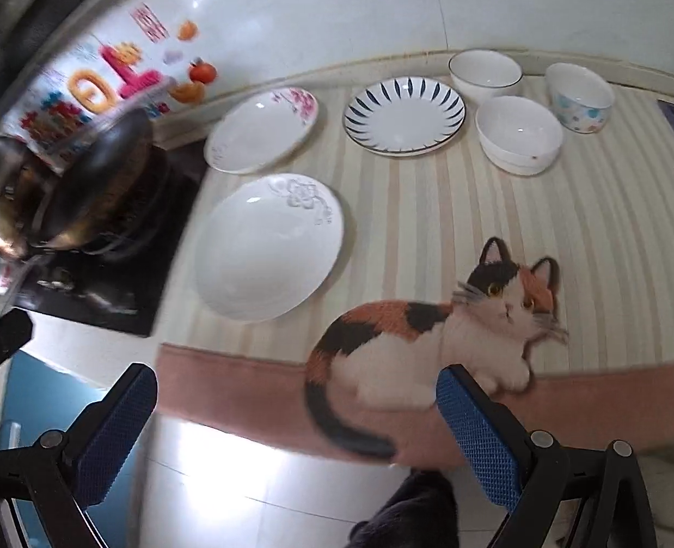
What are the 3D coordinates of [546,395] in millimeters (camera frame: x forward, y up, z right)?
(274, -121, 213)

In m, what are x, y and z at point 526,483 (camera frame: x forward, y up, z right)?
(0.059, -0.050, 0.047)

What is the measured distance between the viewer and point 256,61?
1.722ft

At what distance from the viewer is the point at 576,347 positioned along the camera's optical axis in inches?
11.18

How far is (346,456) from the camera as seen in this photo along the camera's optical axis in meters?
0.293

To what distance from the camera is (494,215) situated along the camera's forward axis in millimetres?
368

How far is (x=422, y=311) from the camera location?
0.342 metres

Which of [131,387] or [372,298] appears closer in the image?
[131,387]

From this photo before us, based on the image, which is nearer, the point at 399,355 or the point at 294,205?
the point at 399,355

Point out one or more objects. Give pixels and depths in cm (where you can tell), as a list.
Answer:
- striped mat (598, 237)
- grey flower (269, 245): 43.5 cm
- black wok (108, 177)

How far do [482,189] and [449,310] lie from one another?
0.164 meters

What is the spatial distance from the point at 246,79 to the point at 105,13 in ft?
1.064

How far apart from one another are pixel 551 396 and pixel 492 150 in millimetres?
289

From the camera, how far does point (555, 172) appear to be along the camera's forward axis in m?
0.366

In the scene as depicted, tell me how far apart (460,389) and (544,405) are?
0.255 m

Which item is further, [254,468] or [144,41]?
[254,468]

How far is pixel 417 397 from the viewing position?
304 millimetres

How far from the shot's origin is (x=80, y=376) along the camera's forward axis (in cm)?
43.0
